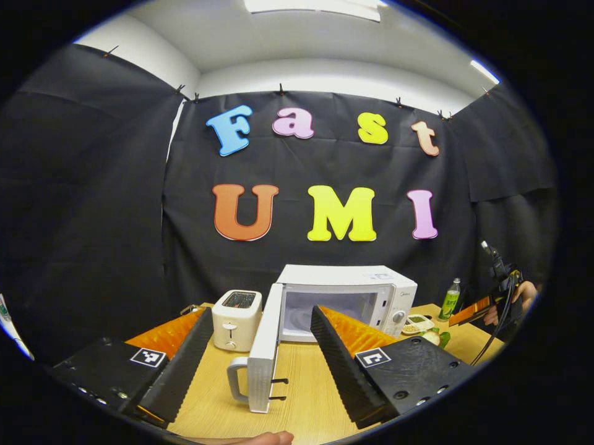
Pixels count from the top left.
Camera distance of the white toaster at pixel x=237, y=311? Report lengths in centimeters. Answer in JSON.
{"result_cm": 43.1}
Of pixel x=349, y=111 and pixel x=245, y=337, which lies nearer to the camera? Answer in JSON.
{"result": "pixel x=245, y=337"}
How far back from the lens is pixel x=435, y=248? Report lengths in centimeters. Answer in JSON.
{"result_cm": 86.0}
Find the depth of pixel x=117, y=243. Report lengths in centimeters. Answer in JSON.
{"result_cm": 53.7}
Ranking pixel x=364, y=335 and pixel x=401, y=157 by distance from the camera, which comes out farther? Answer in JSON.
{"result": "pixel x=401, y=157"}
